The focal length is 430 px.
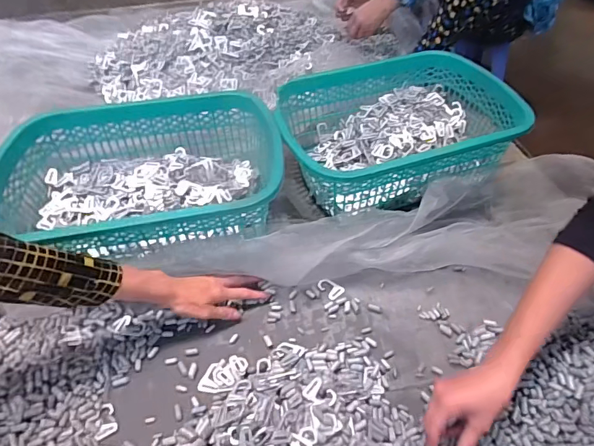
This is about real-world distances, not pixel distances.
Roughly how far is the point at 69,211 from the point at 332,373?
0.531 meters

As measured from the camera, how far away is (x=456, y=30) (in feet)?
3.255

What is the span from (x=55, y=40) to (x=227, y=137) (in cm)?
81.0

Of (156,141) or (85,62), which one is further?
(85,62)

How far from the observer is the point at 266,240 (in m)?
0.658

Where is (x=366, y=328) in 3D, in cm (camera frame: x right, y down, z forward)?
(10.8, 16.2, 64.7)

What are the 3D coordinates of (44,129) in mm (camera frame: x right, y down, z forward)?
(-464, -172, 823)

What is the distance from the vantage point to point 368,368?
59.4 centimetres

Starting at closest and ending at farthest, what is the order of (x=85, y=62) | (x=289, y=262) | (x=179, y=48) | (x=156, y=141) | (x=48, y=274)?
(x=48, y=274)
(x=289, y=262)
(x=156, y=141)
(x=179, y=48)
(x=85, y=62)

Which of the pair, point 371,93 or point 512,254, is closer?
point 512,254

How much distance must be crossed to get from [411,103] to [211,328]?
0.622 metres

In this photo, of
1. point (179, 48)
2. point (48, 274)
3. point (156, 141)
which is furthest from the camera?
point (179, 48)

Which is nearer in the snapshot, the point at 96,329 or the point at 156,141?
the point at 96,329

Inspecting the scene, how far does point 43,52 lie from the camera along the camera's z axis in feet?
4.265

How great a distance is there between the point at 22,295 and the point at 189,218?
232 millimetres

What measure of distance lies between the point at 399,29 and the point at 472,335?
1028 millimetres

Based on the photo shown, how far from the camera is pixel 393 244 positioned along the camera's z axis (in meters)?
0.680

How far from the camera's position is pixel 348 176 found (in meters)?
0.697

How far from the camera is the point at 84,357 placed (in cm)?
62.6

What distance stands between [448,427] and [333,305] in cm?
25.1

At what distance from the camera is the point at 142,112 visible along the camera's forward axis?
0.849 m

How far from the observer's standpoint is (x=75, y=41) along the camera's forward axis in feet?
4.432

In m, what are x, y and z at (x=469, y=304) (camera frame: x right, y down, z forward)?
(0.279, 0.131, 0.665)
